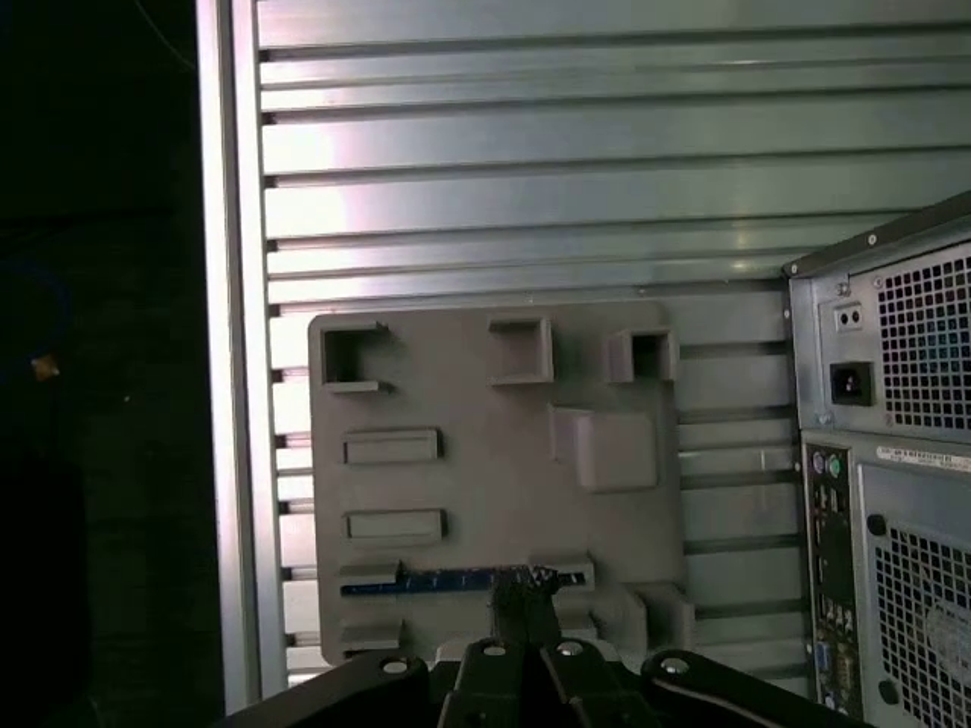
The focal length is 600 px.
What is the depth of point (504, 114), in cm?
37.2
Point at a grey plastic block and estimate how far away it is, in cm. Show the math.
Position in the image: (416, 443)
Opposite edges: (343, 447), (437, 444)
Apparent size = √((437 − 343)² + (447 − 444)²) = 94 px
Physical size ≈ 5.4 cm
Depth = focal length × physical size / apparent size = 600 × 5.4 / 94 = 34.5 cm
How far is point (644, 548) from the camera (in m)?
0.36
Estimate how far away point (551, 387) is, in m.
0.36
